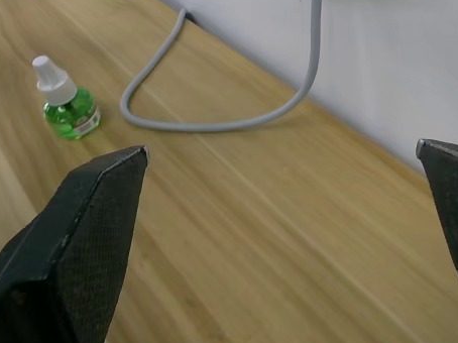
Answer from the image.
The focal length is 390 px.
Prompt: Grasp planning: width of the bottle (cm)? Return JSON.
Response: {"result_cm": 3.6}

Prompt: Let's figure out how wide the white cap is. Answer in cm. Return JSON.
Response: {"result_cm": 2.7}

Prompt: What is the distance between the white cap at (54, 84) and the bottle at (73, 114), measured point to point (cm)? Return JSON.
Response: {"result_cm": 3.2}

Prompt: I want to know how far the white cap is from the camera. Answer in cm. Return JSON.
Response: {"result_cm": 33.5}

